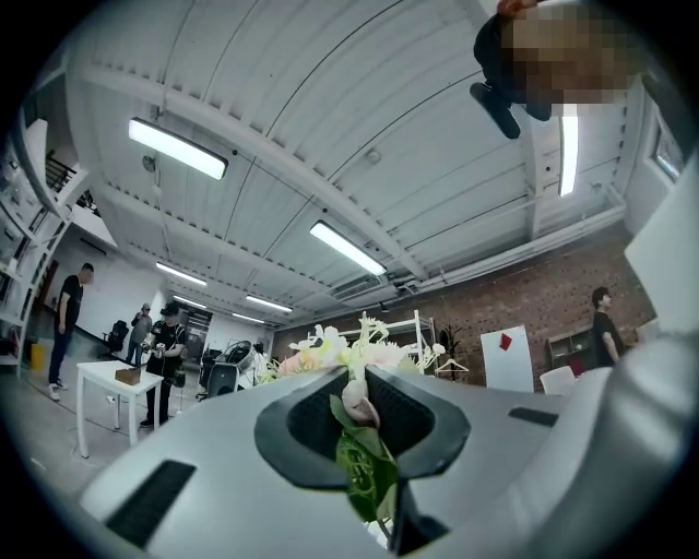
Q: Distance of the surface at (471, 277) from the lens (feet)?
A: Estimated at 7.7 ft.
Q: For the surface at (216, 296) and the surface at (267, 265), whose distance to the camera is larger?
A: The surface at (216, 296) is further.
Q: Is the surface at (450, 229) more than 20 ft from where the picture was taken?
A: no
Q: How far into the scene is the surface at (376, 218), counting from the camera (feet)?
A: 6.5 ft from the camera.
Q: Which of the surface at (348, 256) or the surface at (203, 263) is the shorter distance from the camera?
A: The surface at (348, 256) is the nearer one.
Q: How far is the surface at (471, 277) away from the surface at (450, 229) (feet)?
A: Approximately 3.1 ft.
